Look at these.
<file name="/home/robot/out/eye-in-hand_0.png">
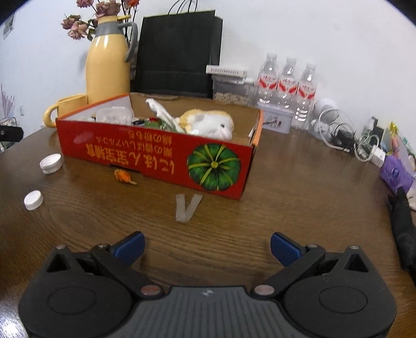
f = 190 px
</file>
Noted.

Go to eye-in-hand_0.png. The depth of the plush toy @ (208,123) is 27.2 centimetres.
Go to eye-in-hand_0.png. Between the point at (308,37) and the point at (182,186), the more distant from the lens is the point at (308,37).
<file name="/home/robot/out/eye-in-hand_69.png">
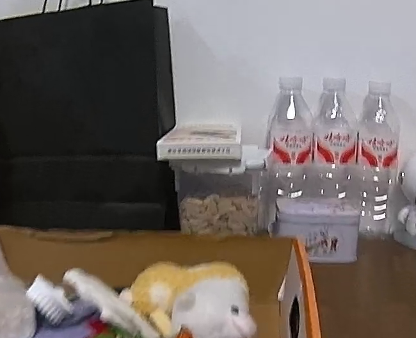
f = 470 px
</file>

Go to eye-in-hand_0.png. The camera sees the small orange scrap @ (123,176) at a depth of 22.9 centimetres.
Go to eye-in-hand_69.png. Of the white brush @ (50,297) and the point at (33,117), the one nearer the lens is the white brush @ (50,297).
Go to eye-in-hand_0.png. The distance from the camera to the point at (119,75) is 43.5 centimetres.
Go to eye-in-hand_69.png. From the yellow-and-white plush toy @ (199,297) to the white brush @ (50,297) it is 11.6 centimetres.
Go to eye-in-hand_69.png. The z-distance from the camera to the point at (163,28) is 61.5 centimetres.
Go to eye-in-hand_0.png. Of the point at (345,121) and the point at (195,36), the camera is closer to the point at (195,36).
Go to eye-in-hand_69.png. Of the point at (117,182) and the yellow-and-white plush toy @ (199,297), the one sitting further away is the point at (117,182).
